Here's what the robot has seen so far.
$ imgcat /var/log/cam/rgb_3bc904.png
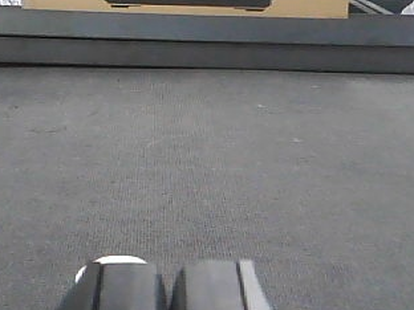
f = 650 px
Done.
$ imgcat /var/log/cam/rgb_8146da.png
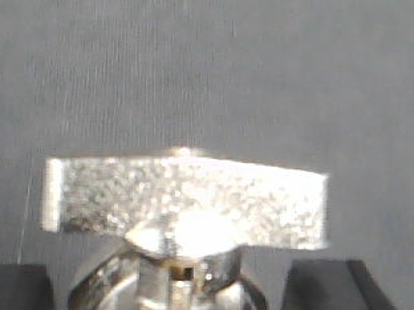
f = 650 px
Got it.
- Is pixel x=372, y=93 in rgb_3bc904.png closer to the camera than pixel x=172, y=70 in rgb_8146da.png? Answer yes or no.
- no
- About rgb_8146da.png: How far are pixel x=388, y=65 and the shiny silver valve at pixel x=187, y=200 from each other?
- 38.3 centimetres
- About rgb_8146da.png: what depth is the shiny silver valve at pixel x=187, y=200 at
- 11.3 centimetres
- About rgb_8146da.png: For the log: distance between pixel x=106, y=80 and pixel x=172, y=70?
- 4.5 centimetres
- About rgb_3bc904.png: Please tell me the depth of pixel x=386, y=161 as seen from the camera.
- 63.5 centimetres
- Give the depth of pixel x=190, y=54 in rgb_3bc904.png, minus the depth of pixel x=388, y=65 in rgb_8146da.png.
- 43.7 centimetres
